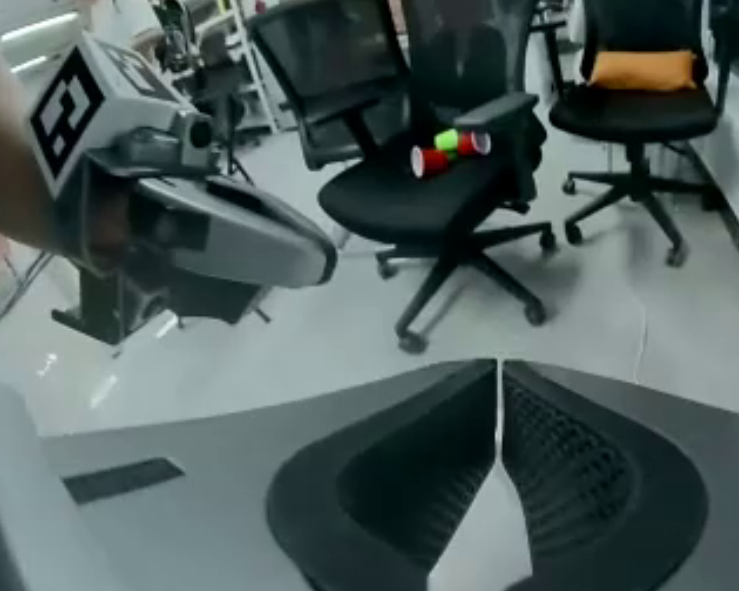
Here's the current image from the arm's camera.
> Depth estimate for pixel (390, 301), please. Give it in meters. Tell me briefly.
From the viewpoint of this photo, pixel (390, 301) is 1.253 m away.
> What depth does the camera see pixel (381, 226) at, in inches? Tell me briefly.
From the viewpoint of this photo, pixel (381, 226) is 31.5 in away.
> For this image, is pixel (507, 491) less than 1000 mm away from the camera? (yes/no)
Yes.
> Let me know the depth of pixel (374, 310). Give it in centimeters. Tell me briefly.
Pixel (374, 310) appears at a camera distance of 125.0 cm.
